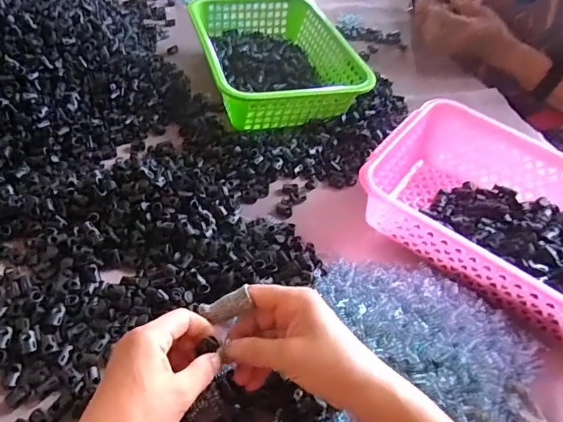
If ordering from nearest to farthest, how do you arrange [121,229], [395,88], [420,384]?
[420,384] < [121,229] < [395,88]

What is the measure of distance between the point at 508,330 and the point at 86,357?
401 millimetres

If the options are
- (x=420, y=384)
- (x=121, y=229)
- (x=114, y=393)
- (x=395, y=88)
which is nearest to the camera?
(x=114, y=393)

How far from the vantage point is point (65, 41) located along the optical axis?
596 mm

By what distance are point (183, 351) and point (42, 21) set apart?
507 mm

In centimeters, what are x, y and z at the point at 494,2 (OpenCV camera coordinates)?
(43.7, -43.5, 102.2)

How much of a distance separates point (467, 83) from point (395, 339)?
0.642 metres

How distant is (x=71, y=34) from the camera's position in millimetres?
608

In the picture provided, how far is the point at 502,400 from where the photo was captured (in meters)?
0.424

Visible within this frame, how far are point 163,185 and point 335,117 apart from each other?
0.945ft

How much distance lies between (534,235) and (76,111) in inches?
22.25

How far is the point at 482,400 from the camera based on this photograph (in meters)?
0.418

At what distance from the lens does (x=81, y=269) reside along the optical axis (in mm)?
424

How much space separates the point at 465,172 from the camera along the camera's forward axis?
62.8 centimetres

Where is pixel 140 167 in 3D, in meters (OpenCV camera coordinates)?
(-0.167, -0.051, 0.507)

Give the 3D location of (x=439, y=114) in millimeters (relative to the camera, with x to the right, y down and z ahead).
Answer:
(196, -122, 610)

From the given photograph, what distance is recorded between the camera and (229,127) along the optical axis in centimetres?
64.8

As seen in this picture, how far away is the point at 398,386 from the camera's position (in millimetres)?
334

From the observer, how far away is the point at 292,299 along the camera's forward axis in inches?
13.97

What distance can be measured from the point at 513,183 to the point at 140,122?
19.45 inches

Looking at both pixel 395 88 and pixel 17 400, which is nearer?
pixel 17 400

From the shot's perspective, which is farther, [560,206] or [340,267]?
[560,206]

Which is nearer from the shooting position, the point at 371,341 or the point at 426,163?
the point at 371,341
